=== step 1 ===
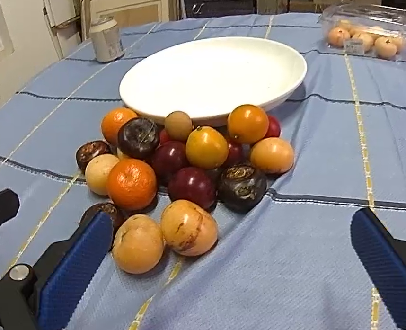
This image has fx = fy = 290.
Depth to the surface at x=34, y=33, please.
1286 mm
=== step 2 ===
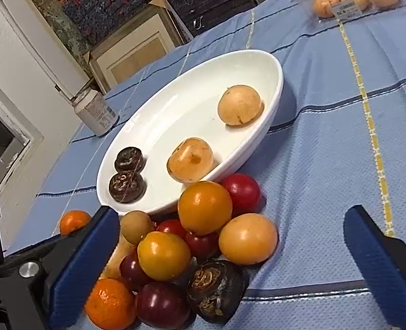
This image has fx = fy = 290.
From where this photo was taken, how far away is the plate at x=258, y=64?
327 mm
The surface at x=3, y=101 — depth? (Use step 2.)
1266 mm
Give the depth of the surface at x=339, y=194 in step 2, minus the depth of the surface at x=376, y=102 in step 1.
-136 mm
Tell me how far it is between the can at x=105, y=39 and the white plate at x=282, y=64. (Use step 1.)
370 mm
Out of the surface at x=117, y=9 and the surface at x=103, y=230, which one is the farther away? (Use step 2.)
the surface at x=117, y=9
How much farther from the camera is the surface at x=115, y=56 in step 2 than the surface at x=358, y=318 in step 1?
1347 mm
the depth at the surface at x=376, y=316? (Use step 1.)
152 mm
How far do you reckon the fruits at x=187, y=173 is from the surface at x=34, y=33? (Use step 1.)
1563 mm
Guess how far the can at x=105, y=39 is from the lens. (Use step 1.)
543 mm
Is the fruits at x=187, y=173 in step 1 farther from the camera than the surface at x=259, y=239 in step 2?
yes
